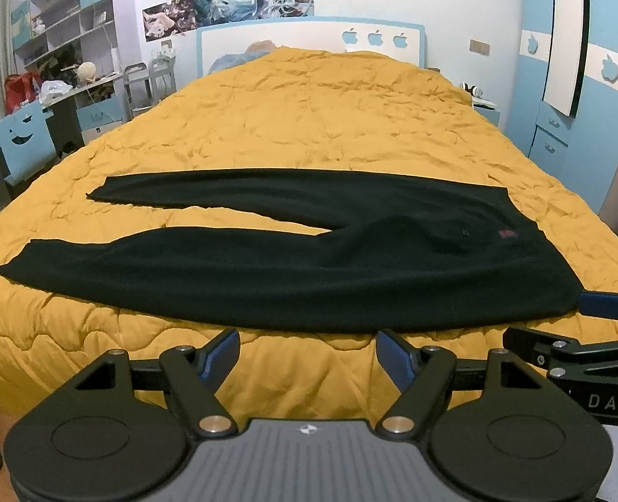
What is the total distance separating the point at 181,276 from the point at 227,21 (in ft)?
7.041

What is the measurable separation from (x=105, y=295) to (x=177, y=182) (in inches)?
14.41

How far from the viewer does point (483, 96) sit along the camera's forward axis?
189.7cm

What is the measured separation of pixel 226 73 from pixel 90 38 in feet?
4.970

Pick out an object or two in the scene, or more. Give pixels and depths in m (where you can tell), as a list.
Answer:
- small red label (507, 233): 0.414 m
- yellow quilt (314, 107): 1.091 m
- blue chair (25, 144)
- blue wardrobe (573, 107)

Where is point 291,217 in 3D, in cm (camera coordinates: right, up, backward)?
(-2.7, 5.1, -47.6)

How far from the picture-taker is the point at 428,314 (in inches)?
11.63

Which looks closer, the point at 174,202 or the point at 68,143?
the point at 174,202

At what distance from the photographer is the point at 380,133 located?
83.2 centimetres

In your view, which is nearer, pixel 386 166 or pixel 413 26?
pixel 386 166

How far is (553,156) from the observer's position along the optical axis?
1.470m

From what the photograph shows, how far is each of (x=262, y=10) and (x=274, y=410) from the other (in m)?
2.267

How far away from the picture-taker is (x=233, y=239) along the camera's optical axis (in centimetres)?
39.3

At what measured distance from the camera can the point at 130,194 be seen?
0.575 m

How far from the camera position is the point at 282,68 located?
4.700 feet

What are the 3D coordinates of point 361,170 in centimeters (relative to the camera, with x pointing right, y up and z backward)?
(11.3, 17.3, -64.4)

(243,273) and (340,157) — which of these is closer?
(243,273)

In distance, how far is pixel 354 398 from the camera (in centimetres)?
25.4
